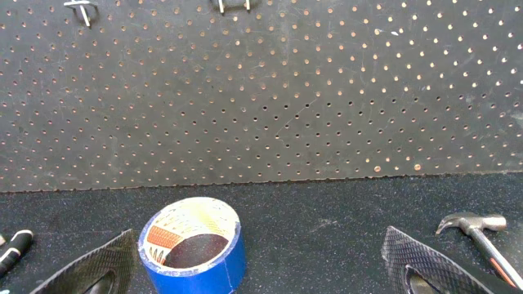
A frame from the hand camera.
**Question:** camera image wise should i go up or down to be aiming at the tape at (194, 246)
**Answer:** Down

**Question:** Along the approach axis, how far is the tape at (194, 246) ahead of the jaws?
**Answer:** Around 138 millimetres

